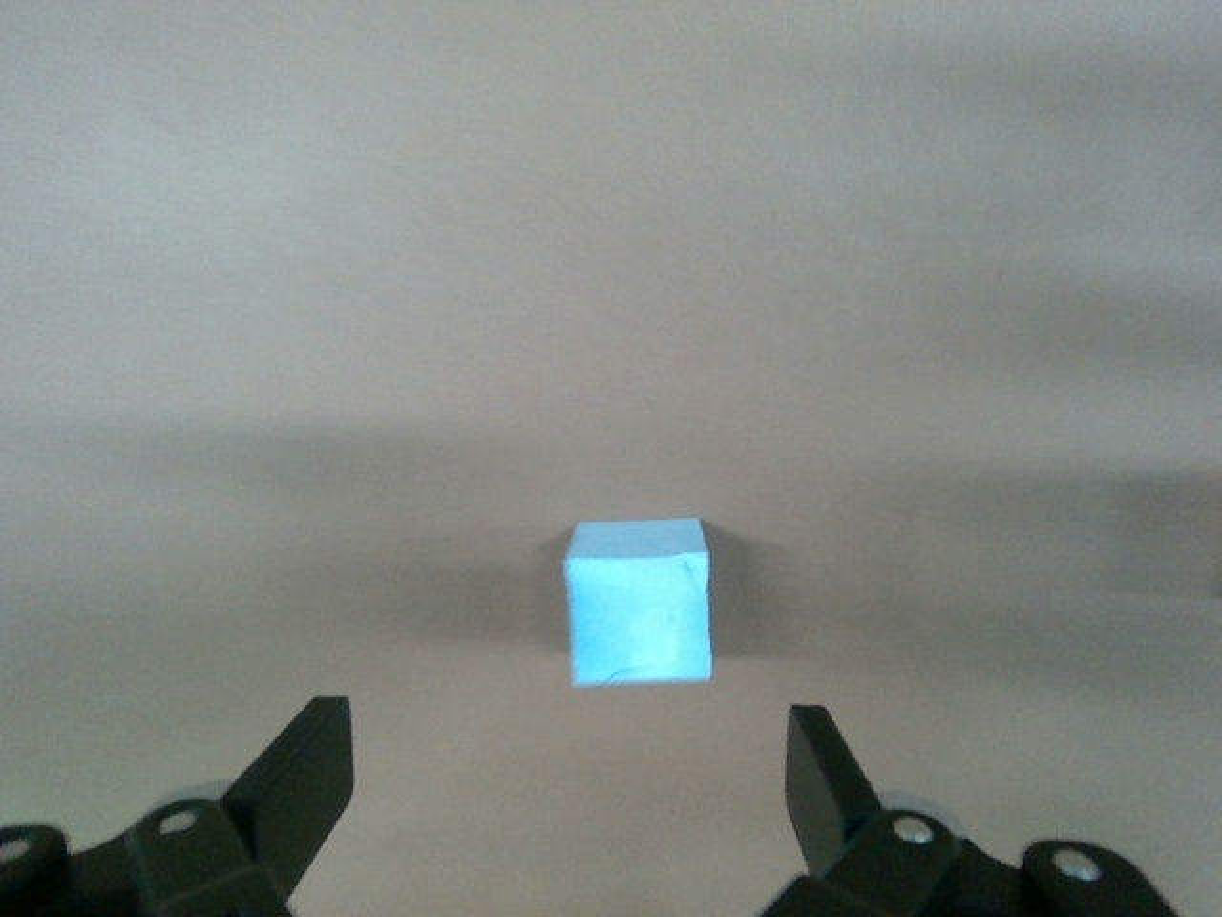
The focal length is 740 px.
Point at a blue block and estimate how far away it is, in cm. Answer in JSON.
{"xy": [638, 602], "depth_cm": 30.6}
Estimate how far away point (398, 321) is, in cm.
35.5
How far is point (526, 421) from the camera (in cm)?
36.2
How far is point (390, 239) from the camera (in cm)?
34.8
